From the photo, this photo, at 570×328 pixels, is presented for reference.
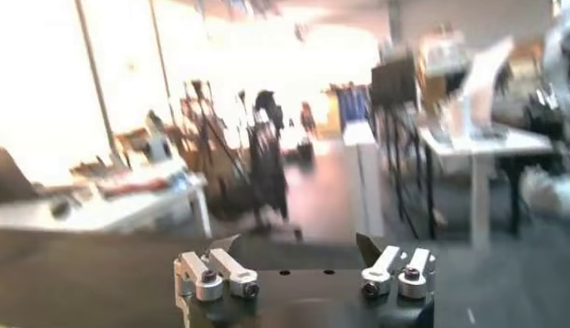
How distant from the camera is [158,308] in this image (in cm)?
51.4

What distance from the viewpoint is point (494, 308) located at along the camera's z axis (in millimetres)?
405

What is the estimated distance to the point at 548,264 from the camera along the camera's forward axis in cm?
49.0

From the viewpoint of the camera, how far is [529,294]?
42.3 centimetres

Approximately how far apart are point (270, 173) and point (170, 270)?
1583 mm

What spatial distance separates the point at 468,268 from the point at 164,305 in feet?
1.703

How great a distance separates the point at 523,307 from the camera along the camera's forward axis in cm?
39.9

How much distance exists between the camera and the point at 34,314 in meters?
0.550

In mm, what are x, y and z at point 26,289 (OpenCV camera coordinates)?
(-560, 271, 658)

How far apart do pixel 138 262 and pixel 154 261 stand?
0.147ft

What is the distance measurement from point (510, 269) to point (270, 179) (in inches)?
71.37

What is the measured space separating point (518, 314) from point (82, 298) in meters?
0.718

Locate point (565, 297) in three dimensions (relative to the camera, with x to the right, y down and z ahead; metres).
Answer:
(0.378, 0.179, 0.408)

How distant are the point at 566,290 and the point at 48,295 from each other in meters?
0.897

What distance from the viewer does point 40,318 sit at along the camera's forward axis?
532 mm

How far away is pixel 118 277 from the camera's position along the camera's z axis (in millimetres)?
659

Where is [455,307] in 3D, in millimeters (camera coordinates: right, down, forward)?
(234, 197, 417)

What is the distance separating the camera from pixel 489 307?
16.05 inches
